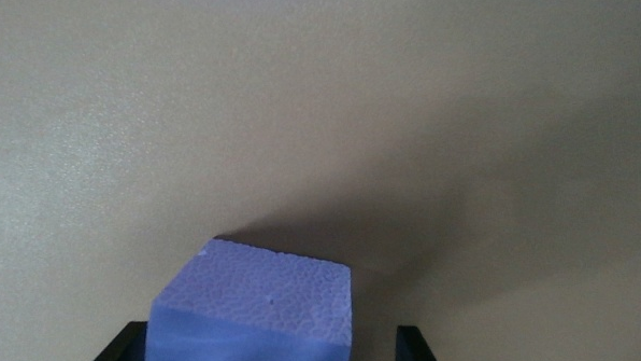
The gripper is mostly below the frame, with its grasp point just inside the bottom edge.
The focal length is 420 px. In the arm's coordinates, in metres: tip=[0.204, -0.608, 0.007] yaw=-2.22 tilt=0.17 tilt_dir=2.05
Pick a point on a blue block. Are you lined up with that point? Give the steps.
Blue block: pixel (250, 334)
Spot straight below the gripper: (274, 345)
Gap right in the picture ≈ -0.001 m
Gap up in the picture ≈ 0.029 m
Picture right, in the arm's axes = (cos(yaw), sin(yaw)) = (cos(-2.22), sin(-2.22)) = (-0.605, -0.797)
Picture up, in the arm's axes = (-sin(yaw), cos(yaw)) = (0.797, -0.605)
Move = gap right × picture right + gap up × picture up = -0.001 × (-0.605, -0.797) + 0.029 × (0.797, -0.605) = (0.024, -0.017) m
Target = tip + move = (0.204, -0.608) + (0.024, -0.017) = (0.228, -0.625) m
Length of the move = √(0.024² + (-0.017)²) = 0.029 m
Lined up (within 0.02 m)? 0.029 ≥ 0.02, so no
